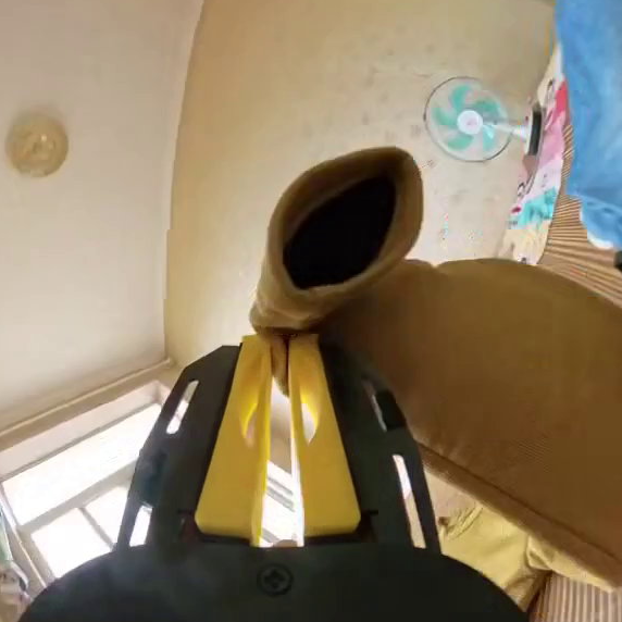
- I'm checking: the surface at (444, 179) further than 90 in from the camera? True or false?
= False
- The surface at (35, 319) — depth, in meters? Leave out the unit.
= 1.670
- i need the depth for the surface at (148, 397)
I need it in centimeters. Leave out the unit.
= 259.9
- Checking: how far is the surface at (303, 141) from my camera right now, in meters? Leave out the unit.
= 1.763
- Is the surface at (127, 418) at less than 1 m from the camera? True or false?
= False
